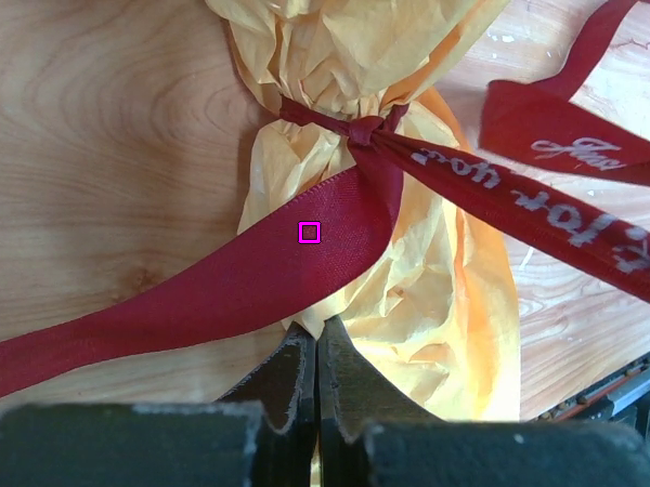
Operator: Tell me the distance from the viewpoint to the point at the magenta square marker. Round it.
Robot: 5 inches
